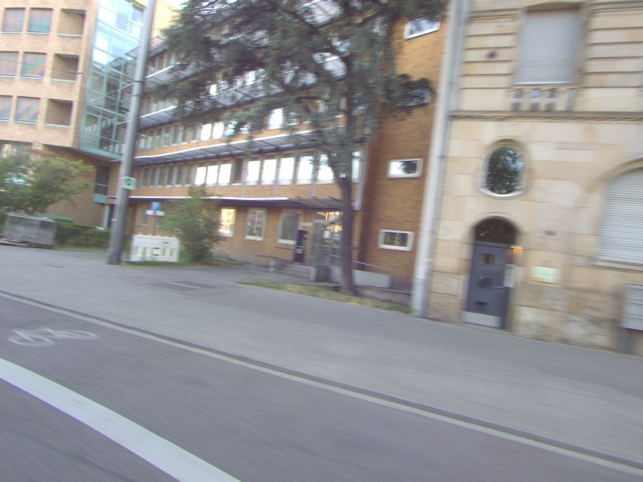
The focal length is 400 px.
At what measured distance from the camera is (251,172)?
2456cm

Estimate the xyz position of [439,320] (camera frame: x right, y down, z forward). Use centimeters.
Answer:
(316, 203, 1042)

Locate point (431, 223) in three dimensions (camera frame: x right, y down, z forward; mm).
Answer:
(3048, -459, 10920)

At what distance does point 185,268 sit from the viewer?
630 inches

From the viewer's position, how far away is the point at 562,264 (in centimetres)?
954

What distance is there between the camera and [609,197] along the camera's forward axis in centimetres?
971

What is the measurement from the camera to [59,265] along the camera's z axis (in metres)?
12.2

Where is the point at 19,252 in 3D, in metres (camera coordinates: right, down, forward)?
(-10.59, 0.38, 14.32)

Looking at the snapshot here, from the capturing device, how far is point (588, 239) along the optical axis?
377 inches

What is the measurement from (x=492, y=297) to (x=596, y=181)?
3.76m

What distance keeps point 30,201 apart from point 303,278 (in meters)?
13.4

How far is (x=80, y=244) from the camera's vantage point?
20.9 metres

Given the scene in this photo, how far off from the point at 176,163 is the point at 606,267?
28369 millimetres

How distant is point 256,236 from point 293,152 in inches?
531

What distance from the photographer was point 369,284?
15568 mm

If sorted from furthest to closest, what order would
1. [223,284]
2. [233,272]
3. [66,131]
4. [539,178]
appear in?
[66,131] > [233,272] > [223,284] > [539,178]

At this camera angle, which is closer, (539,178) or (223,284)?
(539,178)

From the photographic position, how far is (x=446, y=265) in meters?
10.5

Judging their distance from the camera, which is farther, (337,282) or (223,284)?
(337,282)

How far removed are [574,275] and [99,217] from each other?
40.8 m

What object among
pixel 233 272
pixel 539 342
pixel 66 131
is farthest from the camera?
pixel 66 131

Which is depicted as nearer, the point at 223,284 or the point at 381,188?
the point at 223,284

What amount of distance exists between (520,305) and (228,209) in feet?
68.8
